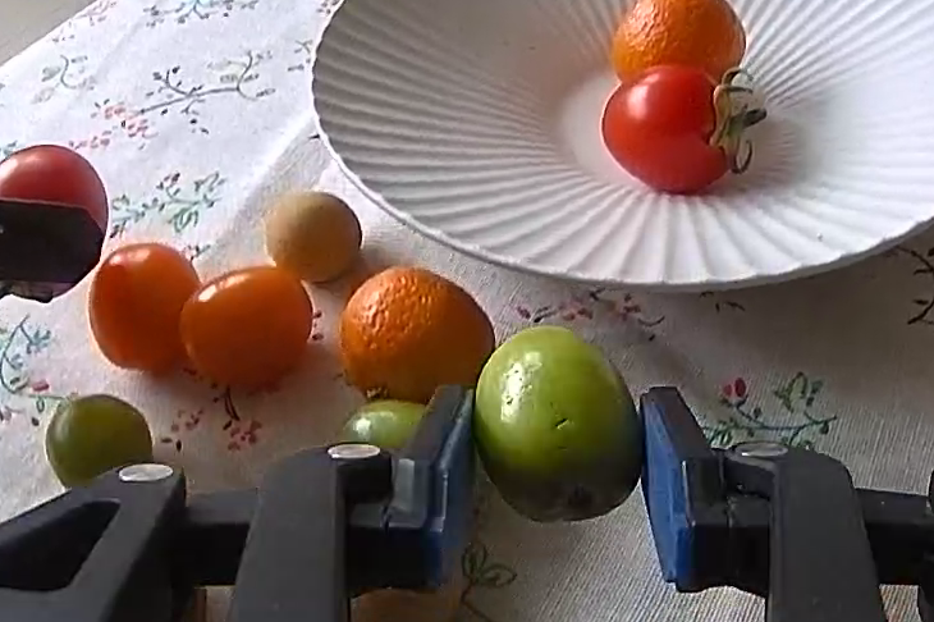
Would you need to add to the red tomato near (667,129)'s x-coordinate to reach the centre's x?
No.
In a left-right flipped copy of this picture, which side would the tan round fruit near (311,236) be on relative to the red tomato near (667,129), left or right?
Right.
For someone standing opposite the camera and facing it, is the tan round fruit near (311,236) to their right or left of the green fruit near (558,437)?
Right.
